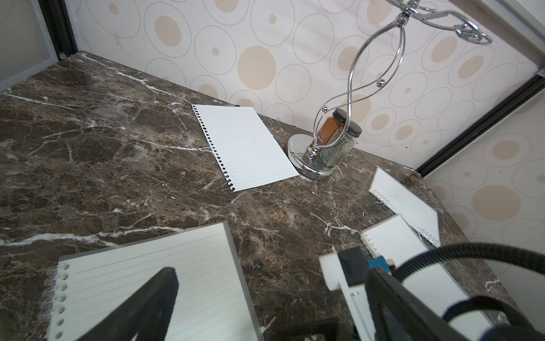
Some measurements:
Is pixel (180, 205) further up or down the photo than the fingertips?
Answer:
Up.
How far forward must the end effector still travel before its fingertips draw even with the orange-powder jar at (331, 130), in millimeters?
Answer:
395
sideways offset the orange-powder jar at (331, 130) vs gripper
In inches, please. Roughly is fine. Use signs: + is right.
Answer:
6
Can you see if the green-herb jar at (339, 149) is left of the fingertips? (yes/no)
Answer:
No.
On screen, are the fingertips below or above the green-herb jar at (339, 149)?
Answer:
Below.
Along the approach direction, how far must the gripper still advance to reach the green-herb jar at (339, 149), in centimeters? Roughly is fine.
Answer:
36
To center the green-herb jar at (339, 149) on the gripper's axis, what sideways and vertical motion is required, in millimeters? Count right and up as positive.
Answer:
[162, -74]
